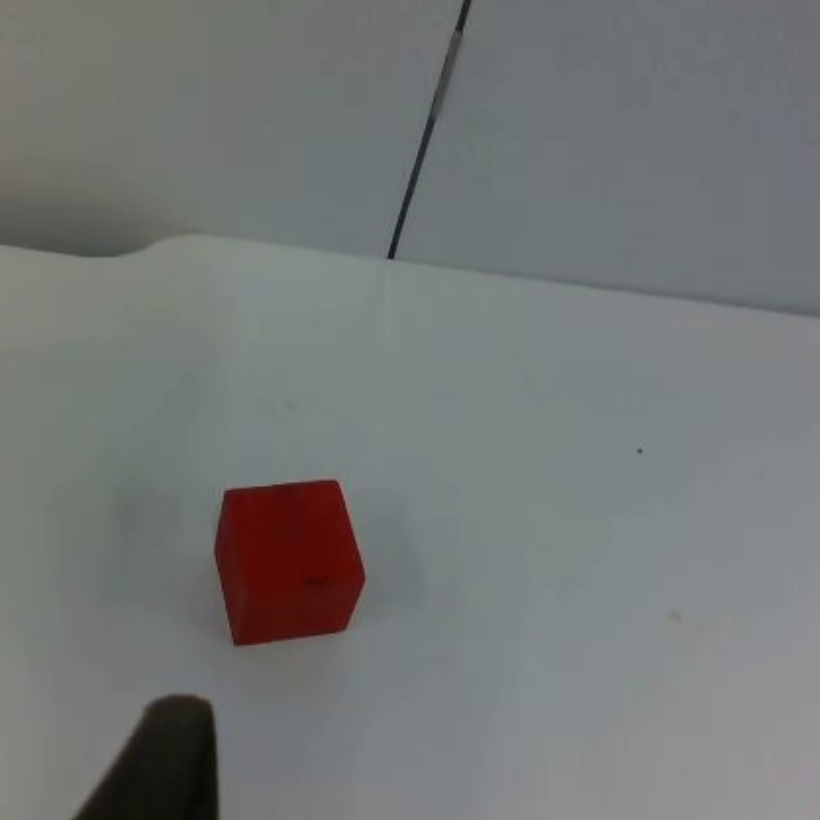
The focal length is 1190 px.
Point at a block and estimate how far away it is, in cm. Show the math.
Pixel: (291, 562)
Endpoints: (278, 486), (301, 639)
Apparent size = √((301 - 278)² + (639 - 486)²) = 155 px
Actual size ≈ 6.7 cm
Distance from the camera = focal length × actual size / apparent size = 1190 × 6.7 / 155 = 51.4 cm
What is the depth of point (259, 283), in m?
0.64
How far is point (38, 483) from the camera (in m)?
0.55
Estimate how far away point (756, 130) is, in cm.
57.1
